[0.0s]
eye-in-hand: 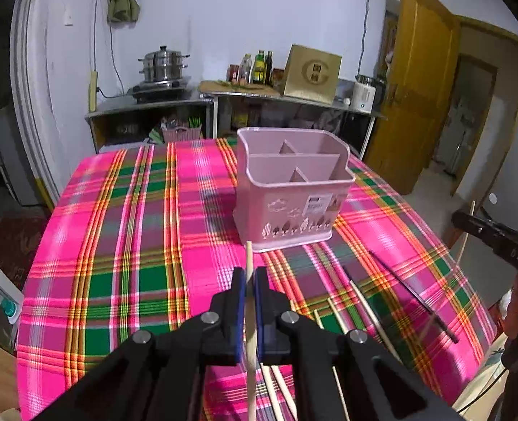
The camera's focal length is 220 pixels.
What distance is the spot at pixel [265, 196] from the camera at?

24.9 centimetres

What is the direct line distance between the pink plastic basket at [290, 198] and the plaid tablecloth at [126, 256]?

23.5 centimetres

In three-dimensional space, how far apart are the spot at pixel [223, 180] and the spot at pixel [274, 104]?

122.9 centimetres

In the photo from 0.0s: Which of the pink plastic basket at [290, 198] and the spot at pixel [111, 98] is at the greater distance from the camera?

The spot at pixel [111, 98]

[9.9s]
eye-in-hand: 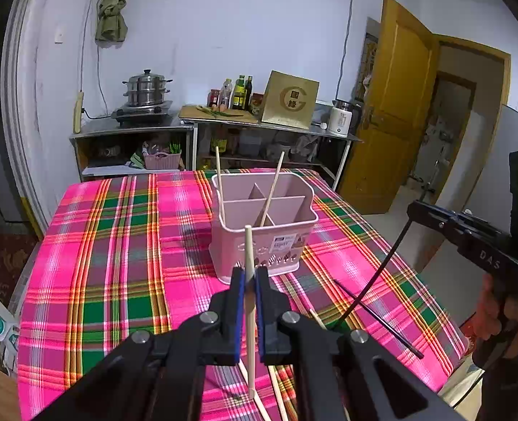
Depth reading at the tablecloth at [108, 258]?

31.6 centimetres

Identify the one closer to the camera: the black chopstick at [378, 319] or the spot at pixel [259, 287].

The spot at pixel [259, 287]

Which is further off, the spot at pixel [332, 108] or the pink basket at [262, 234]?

The spot at pixel [332, 108]

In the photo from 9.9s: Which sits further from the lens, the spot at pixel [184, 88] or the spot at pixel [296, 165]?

The spot at pixel [296, 165]

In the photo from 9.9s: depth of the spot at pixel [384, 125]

145.2 centimetres

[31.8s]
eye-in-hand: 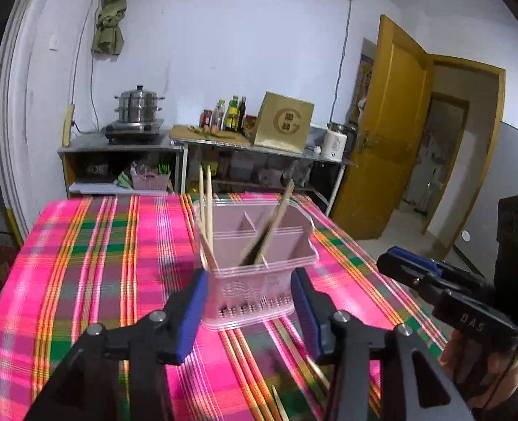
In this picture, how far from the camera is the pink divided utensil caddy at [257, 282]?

24.7 centimetres

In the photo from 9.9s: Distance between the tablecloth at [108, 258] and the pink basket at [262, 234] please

27.3 centimetres

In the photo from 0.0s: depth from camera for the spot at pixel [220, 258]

28.9 centimetres

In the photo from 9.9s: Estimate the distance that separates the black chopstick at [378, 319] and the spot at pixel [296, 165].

151.8 centimetres

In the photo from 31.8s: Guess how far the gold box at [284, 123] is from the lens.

116.7 centimetres

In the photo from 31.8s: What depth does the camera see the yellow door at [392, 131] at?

146.4 centimetres

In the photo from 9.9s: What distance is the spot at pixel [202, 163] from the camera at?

157.8 centimetres

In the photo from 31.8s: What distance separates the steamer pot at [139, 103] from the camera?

100.2 centimetres

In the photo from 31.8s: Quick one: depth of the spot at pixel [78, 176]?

102.2 centimetres

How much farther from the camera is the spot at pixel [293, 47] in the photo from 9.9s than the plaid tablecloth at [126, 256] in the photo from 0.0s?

105.3 centimetres

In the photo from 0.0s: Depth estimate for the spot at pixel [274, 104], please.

143.3 centimetres

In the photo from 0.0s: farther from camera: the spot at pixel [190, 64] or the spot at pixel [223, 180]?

The spot at pixel [190, 64]

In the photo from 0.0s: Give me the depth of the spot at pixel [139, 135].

115.7 centimetres

